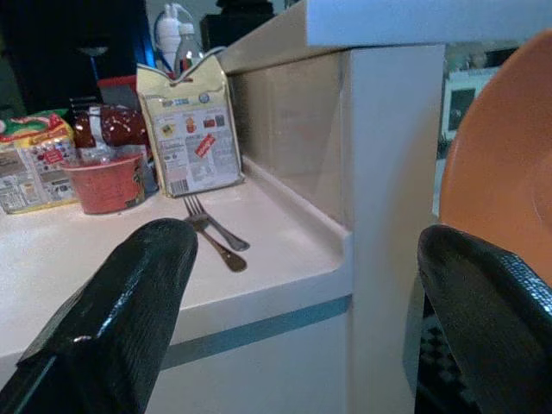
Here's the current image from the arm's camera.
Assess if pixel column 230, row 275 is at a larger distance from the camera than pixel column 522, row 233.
Yes.
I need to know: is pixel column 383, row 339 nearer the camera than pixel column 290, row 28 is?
No.
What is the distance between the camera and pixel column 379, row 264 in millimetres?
That's 367 millimeters.
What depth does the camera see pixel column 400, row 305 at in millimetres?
I'd estimate 399 millimeters.
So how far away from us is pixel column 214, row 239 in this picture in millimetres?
Pixel column 214, row 239 sits about 433 millimeters away.
